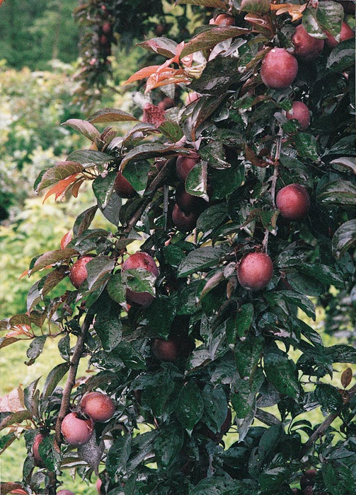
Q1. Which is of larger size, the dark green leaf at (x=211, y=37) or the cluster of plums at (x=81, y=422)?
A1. The cluster of plums.

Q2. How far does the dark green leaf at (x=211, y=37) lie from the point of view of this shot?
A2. It's 100 cm away.

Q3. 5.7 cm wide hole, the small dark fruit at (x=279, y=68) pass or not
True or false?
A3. true

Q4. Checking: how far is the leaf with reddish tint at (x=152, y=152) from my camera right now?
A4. I'd estimate 102 cm.

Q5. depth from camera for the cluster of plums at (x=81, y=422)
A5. 107 cm or so.

